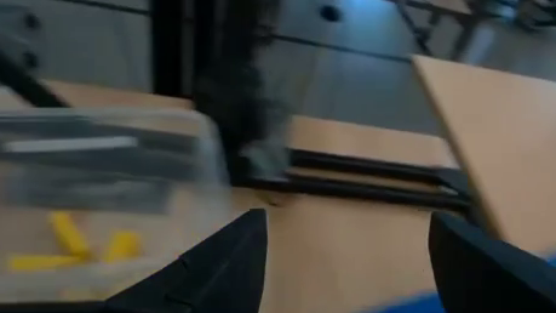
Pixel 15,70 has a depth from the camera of 45.2cm.
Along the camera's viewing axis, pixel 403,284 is 47.8cm out.
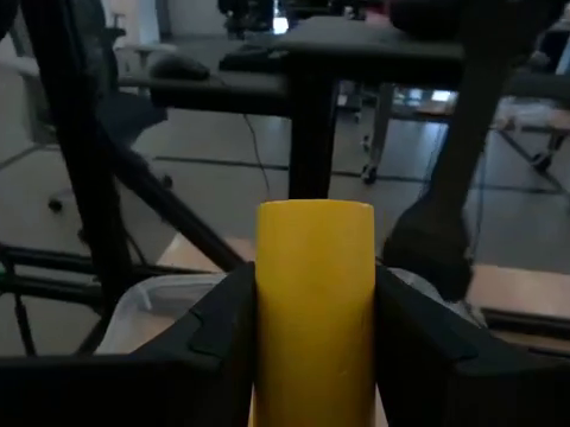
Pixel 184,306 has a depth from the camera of 33.8cm.
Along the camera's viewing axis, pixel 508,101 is 224.2cm out.
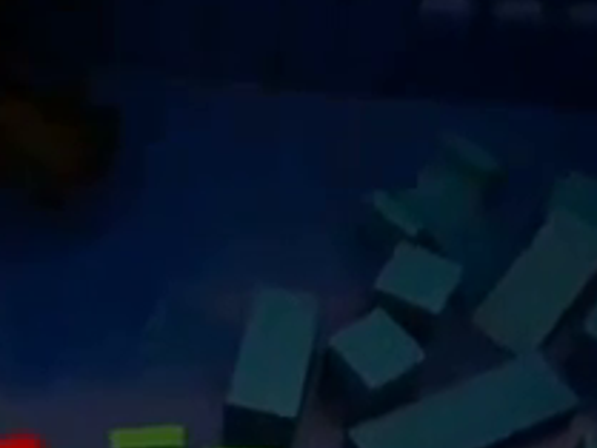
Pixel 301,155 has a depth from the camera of 47.0cm.
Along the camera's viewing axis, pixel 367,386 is 37.2cm out.
